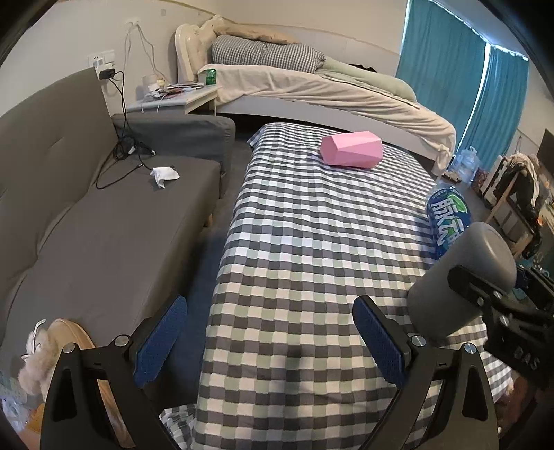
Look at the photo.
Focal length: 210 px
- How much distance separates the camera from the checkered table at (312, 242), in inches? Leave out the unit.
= 8.2
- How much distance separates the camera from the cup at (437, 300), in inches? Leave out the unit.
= 4.8
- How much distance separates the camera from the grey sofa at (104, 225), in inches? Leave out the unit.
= 17.7
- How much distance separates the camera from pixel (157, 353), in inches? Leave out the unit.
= 2.9
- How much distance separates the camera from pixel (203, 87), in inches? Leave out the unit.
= 38.3
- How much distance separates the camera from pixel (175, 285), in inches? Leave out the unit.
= 19.1
